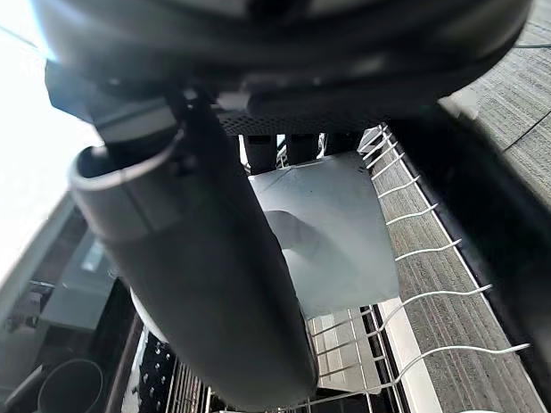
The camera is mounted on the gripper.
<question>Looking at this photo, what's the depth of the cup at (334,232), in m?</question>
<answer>0.104</answer>
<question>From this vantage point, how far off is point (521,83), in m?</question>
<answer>0.655</answer>
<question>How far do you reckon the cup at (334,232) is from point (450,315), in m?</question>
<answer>0.645</answer>
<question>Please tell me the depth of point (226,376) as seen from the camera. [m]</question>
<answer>0.061</answer>
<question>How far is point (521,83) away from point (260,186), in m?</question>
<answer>0.878</answer>
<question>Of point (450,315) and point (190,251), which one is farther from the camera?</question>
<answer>point (450,315)</answer>
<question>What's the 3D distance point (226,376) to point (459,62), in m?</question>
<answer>0.079</answer>
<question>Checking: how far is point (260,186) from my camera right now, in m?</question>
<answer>0.118</answer>
